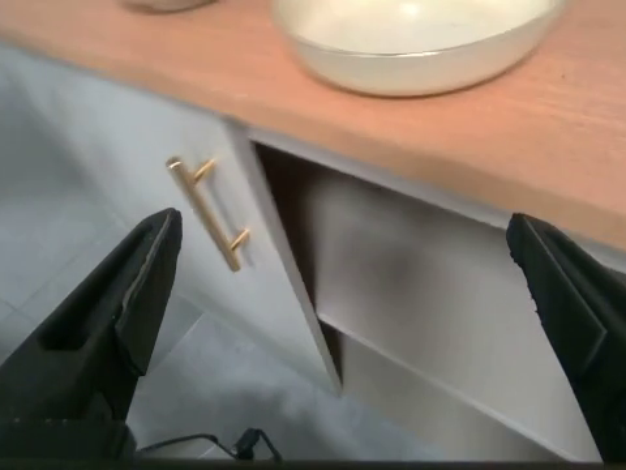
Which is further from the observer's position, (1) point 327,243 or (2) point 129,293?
(1) point 327,243

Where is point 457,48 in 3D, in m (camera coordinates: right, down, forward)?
(0.051, -0.066, 0.149)

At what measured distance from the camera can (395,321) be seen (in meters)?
0.509

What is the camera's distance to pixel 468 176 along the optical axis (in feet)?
0.488

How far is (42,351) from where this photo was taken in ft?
0.232

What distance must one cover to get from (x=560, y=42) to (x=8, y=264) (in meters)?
0.747

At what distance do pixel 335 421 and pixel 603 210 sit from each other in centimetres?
79.7

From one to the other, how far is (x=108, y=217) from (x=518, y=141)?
0.731m

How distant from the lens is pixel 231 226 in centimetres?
40.7

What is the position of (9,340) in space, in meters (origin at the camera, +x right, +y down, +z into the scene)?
(-0.499, 0.173, 0.699)

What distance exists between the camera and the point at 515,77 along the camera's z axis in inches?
6.72

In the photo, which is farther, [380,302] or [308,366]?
[308,366]

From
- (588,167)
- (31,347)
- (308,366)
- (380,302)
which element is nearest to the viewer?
(31,347)

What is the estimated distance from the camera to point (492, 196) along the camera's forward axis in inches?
5.86

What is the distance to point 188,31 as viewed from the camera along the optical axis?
0.762 ft

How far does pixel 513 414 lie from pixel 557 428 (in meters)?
0.041

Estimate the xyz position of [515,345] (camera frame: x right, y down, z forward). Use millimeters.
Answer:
(225, 122, 466)

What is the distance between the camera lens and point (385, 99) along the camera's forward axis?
0.172 metres

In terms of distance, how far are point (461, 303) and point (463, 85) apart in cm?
38.7

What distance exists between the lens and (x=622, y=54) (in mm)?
172

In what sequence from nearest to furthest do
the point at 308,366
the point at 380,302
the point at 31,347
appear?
the point at 31,347, the point at 380,302, the point at 308,366

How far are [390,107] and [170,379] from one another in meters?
0.945
